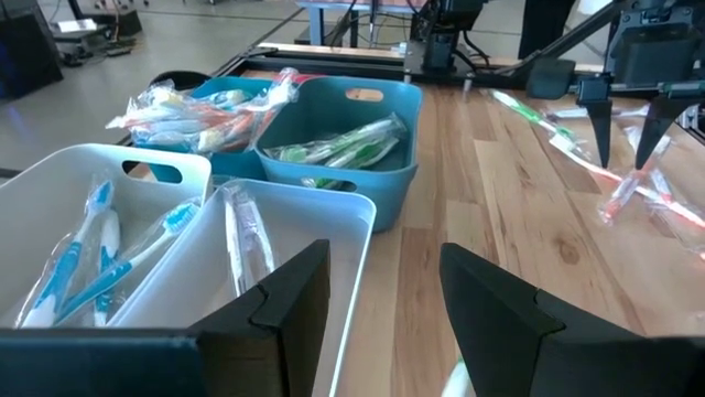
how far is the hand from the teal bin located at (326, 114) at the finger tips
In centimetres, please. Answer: approximately 37.5 centimeters
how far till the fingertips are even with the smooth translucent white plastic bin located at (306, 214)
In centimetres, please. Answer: approximately 17.9 centimeters
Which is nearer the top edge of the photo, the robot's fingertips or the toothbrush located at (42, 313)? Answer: the robot's fingertips
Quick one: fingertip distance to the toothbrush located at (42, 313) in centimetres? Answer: approximately 23.4 centimeters
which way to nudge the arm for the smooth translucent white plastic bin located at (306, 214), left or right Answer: left
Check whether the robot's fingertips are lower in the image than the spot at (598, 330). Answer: no
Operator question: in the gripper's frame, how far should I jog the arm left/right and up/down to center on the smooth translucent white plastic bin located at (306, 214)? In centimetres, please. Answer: left by 5.1 centimeters, down by 5.6 centimeters
